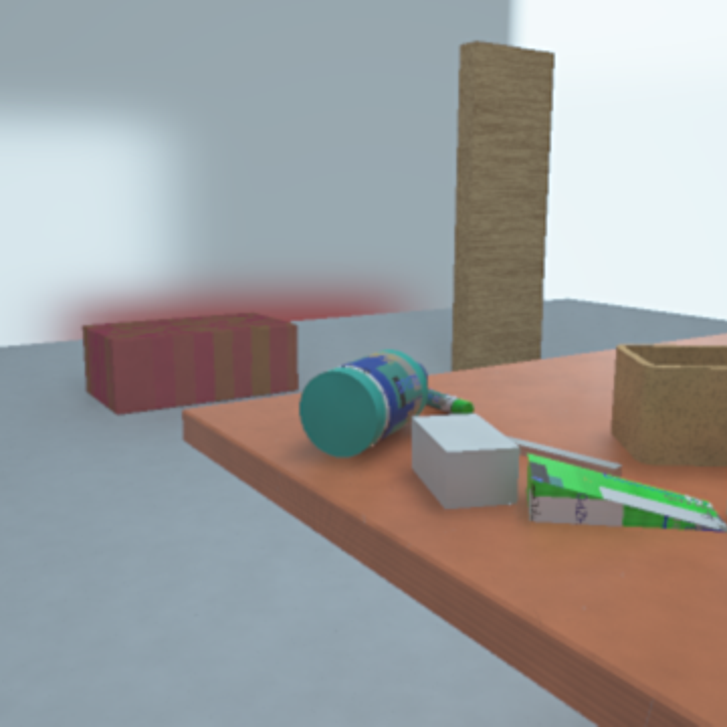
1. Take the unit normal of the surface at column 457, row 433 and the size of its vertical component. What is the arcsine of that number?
90°
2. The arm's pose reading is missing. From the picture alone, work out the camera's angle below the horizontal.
11°
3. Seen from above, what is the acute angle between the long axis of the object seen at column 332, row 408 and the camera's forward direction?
26°
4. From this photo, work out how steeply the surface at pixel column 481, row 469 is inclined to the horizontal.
90°
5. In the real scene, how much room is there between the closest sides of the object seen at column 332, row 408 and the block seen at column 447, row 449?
1.0 in
